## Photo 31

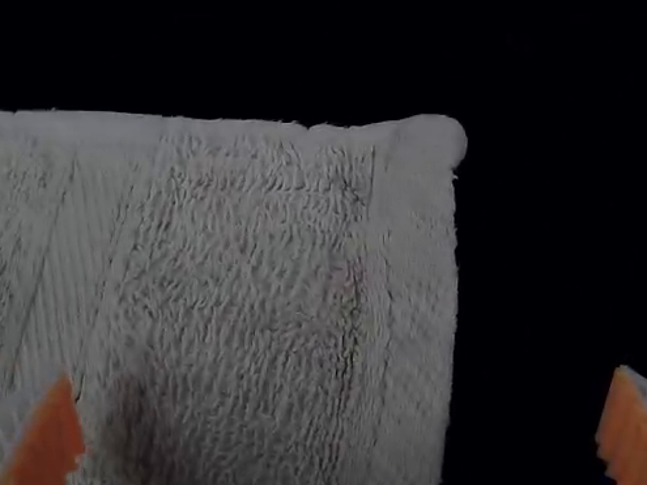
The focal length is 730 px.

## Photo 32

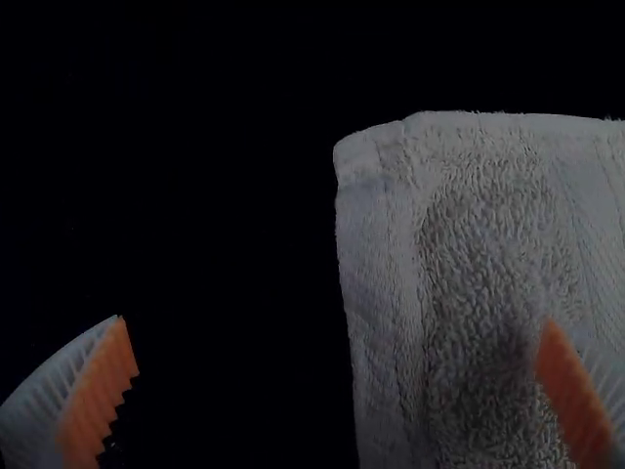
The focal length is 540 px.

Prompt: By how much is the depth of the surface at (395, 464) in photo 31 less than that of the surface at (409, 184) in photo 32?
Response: 2.4 cm

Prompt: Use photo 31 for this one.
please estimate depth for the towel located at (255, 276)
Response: 12.7 cm

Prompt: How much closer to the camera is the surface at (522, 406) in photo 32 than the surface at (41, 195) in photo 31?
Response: 2.1 cm

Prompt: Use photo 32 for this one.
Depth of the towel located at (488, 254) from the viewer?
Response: 13.3 cm

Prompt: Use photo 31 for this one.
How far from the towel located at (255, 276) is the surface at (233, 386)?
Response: 2.0 cm

